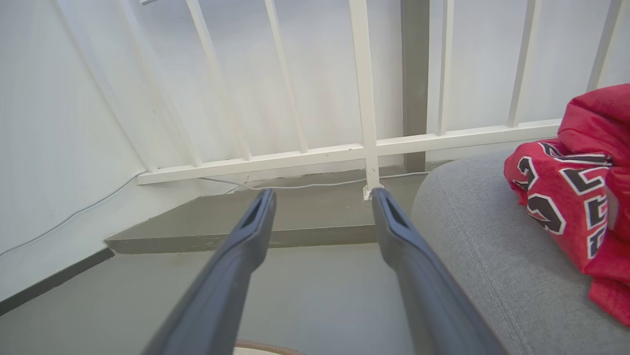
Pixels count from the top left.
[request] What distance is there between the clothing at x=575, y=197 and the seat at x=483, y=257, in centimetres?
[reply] 11.3 centimetres
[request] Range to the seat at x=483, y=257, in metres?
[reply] 0.270 metres
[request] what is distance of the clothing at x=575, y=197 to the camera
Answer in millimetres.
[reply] 188 millimetres
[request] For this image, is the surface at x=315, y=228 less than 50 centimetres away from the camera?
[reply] No
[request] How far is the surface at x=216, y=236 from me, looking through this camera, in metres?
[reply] 0.812 metres
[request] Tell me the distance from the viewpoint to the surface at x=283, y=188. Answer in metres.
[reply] 0.982 metres
